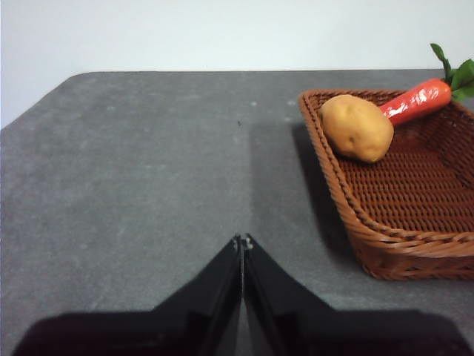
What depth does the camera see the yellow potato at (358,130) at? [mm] 356 mm
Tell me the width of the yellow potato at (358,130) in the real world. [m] 0.080 m
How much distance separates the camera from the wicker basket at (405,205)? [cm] 32.3 cm
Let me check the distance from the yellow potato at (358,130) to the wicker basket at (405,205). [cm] 9.0 cm
